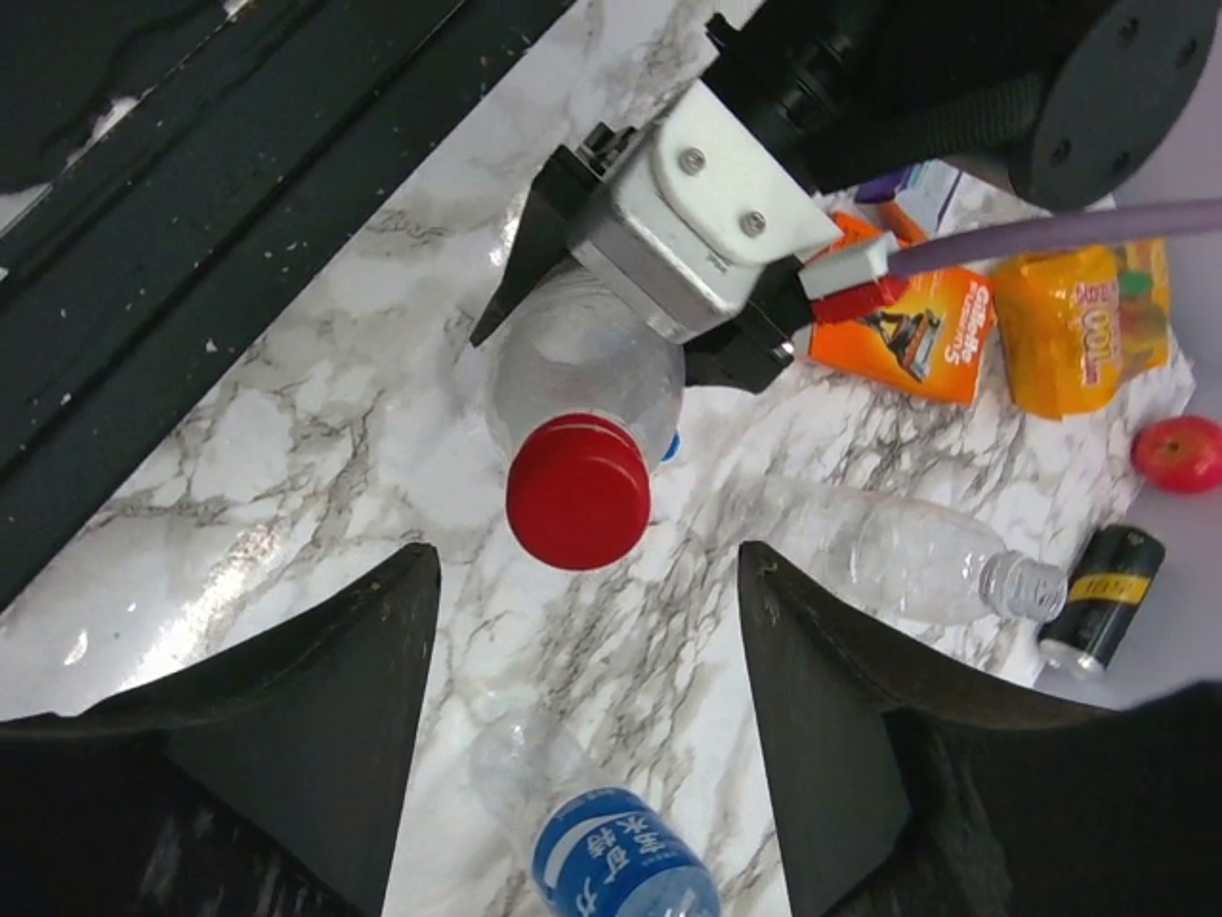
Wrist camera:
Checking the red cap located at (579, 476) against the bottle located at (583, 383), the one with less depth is the red cap.
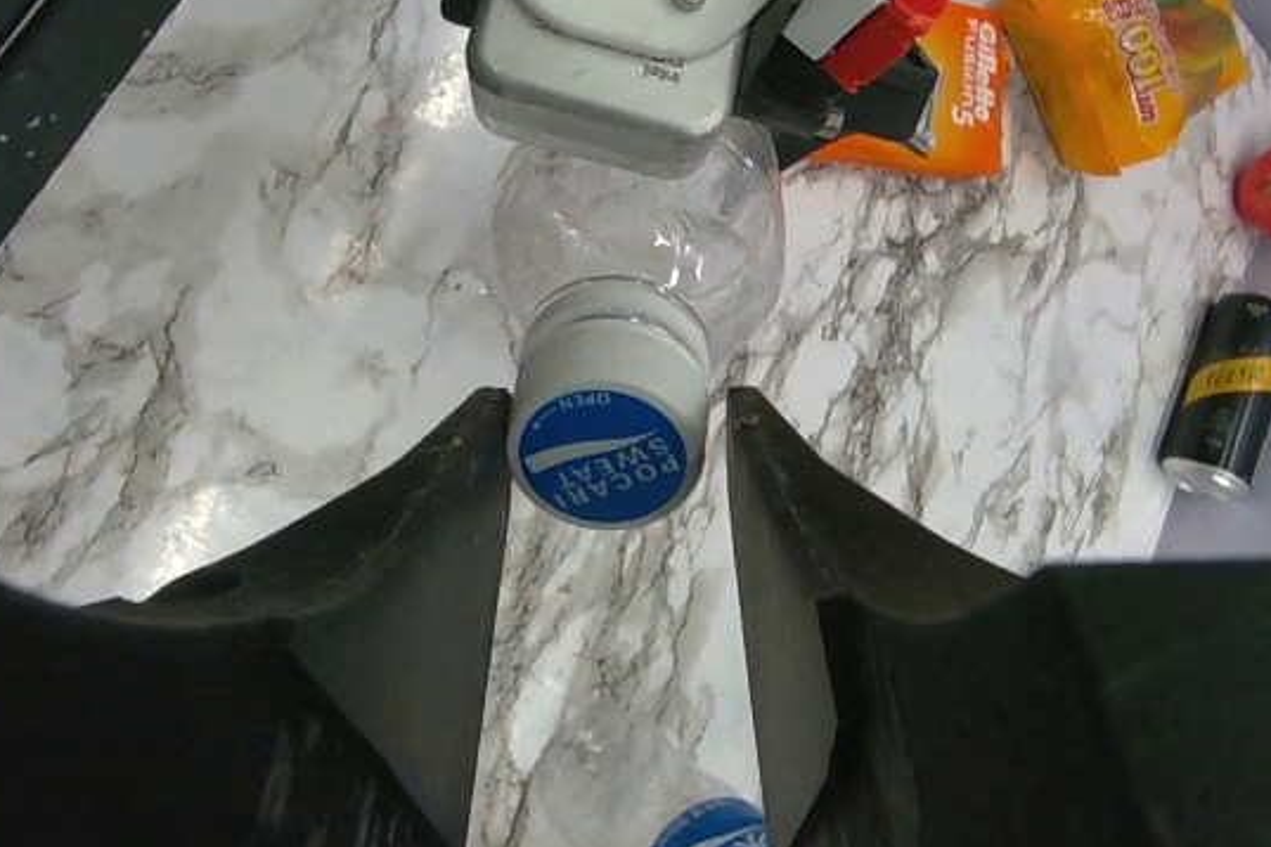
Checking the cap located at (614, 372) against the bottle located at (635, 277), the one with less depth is the cap.
